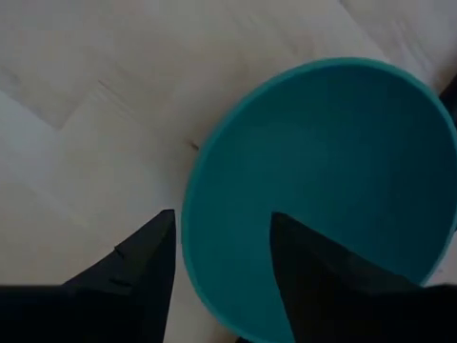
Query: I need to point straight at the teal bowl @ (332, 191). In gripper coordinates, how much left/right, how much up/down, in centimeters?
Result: It's 8.4 cm right and 2.8 cm down.
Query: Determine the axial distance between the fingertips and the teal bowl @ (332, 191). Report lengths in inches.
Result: 3.7 in along the approach axis.
